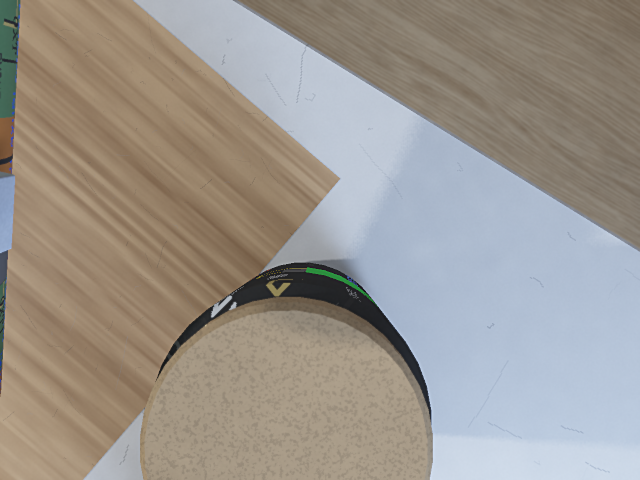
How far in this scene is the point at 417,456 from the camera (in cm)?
13.7

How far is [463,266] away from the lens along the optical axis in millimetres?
268

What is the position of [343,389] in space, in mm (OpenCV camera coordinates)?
(6, 40, 136)

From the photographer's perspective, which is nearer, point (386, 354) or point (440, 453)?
point (386, 354)

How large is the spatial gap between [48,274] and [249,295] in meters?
0.166

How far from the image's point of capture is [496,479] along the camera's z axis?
270 mm

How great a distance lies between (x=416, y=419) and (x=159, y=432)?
0.227 ft

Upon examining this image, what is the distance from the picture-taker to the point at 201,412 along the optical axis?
137mm

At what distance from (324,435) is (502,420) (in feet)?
0.554

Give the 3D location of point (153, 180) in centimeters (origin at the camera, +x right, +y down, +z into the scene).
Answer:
(-8.7, -3.1, 26.7)

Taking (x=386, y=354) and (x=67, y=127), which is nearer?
(x=386, y=354)

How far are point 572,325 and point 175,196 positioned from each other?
220 millimetres

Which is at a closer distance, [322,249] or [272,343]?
[272,343]

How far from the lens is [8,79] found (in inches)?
4.89

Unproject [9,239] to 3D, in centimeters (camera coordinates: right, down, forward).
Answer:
(-7.6, 0.0, 12.5)

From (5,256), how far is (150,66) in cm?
15.9

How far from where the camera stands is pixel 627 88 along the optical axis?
1115 mm

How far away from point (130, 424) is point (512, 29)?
113.7 centimetres

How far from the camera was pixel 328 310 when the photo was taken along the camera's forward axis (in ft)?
0.451

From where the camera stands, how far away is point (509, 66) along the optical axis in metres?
1.114

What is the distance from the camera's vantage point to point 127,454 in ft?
0.885
